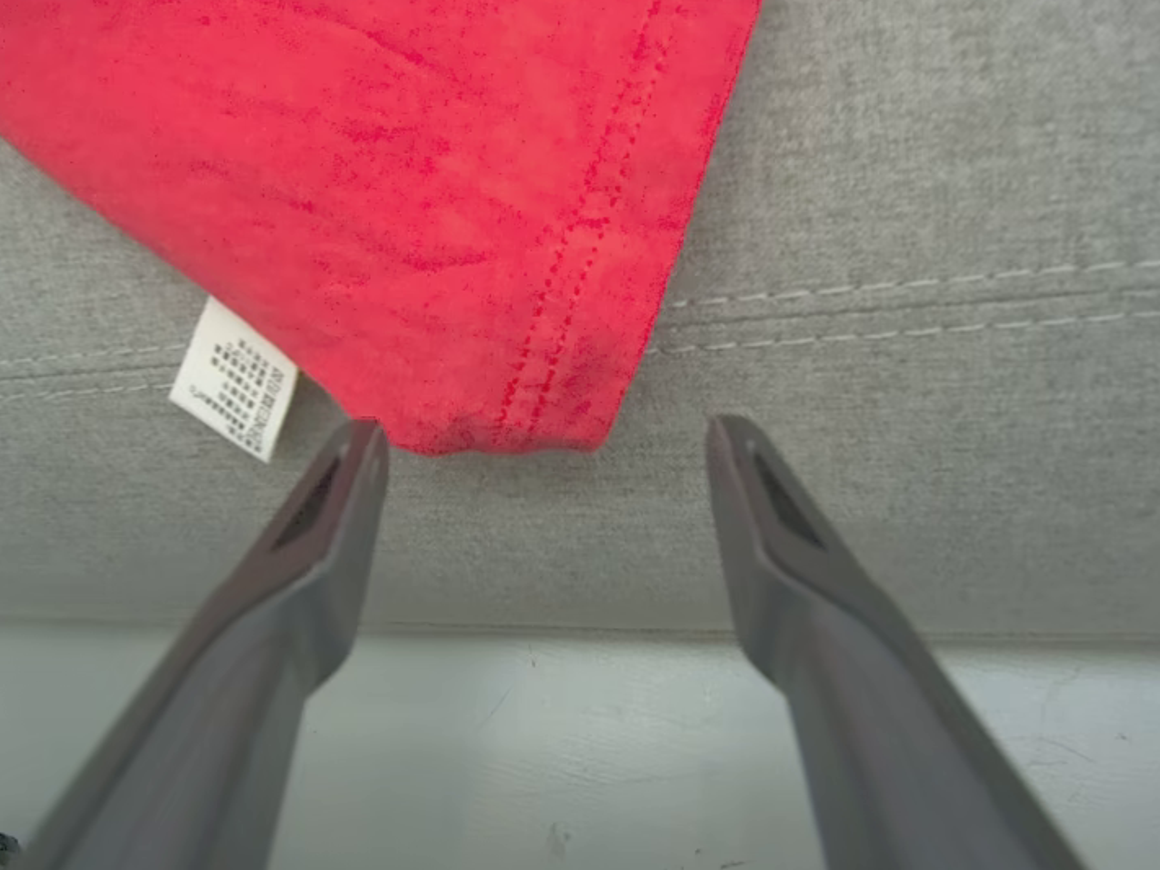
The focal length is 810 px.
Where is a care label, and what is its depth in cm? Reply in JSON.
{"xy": [232, 400], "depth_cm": 16.5}
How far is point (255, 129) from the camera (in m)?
0.141
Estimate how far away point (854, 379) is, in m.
0.136
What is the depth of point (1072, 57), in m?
0.120
